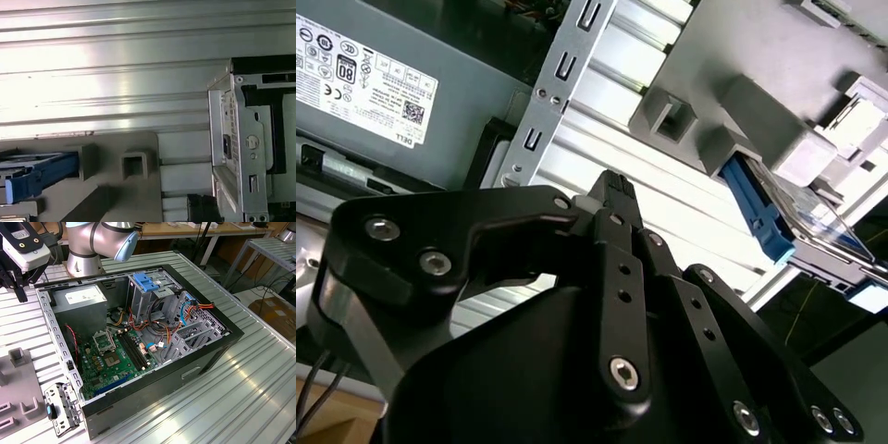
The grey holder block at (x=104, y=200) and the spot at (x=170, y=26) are nine inches apart.
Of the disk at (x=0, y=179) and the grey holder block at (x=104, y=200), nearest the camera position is the disk.
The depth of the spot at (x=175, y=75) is fourteen inches.
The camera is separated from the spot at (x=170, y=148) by fourteen inches.
